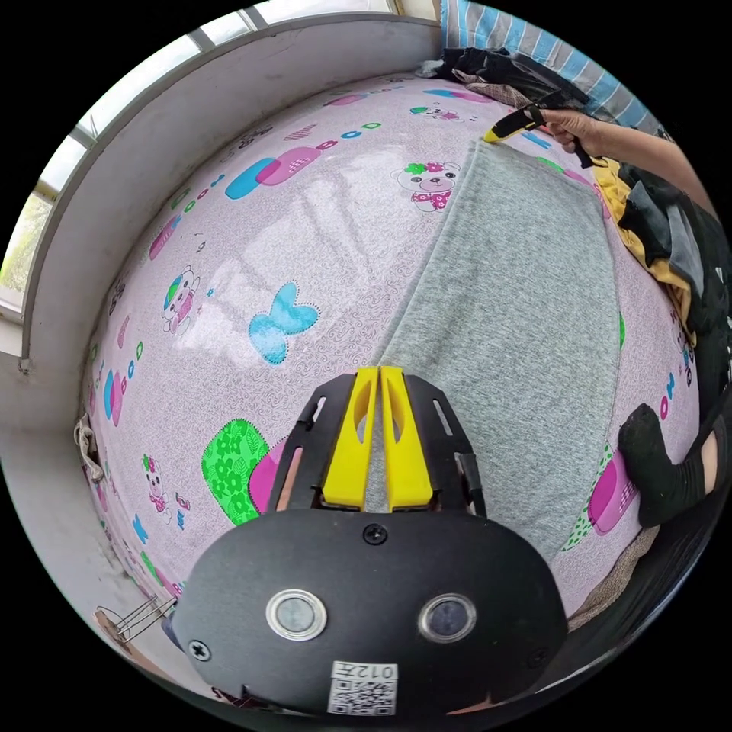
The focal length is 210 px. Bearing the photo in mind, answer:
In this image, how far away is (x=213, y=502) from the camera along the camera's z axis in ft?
0.647

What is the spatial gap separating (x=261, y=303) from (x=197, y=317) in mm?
121

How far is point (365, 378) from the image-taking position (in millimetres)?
114

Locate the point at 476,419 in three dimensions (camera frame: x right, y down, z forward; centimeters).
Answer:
(8.2, 3.6, 14.7)

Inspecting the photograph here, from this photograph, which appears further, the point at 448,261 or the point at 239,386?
the point at 239,386

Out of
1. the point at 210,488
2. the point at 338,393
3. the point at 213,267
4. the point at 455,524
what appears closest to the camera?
the point at 455,524

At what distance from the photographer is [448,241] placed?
167 millimetres

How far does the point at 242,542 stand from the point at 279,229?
30.9 centimetres

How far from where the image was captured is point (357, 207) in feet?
0.699

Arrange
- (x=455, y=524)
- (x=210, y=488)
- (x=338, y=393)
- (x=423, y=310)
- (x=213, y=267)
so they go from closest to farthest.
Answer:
(x=455, y=524), (x=338, y=393), (x=423, y=310), (x=210, y=488), (x=213, y=267)

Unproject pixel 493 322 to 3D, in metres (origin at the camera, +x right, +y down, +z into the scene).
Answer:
(0.103, -0.040, 0.155)

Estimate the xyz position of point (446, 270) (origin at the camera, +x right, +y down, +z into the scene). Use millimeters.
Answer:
(68, -87, 165)

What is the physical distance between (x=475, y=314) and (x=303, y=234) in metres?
0.211

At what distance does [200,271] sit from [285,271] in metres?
0.178

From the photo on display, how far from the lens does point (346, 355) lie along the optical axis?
0.190 m

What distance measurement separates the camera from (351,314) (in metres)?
0.195

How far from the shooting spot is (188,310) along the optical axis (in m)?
0.244

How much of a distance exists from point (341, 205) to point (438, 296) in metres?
0.177

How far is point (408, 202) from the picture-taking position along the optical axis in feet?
0.663

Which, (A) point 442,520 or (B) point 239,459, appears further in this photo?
(B) point 239,459

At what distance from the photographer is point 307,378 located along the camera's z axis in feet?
0.638

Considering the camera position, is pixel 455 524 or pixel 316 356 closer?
pixel 455 524
